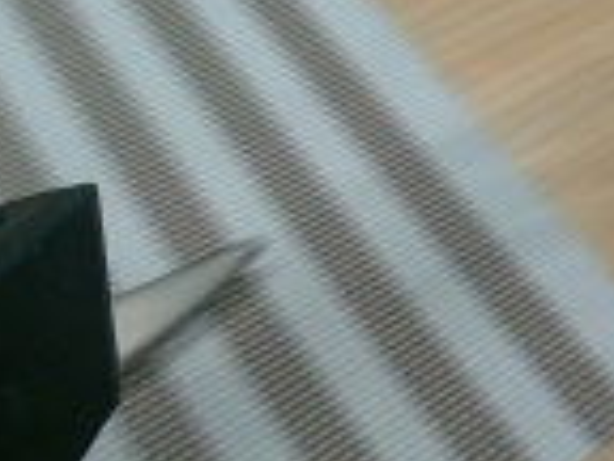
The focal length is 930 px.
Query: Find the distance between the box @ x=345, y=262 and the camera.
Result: I can't find the box in this picture.
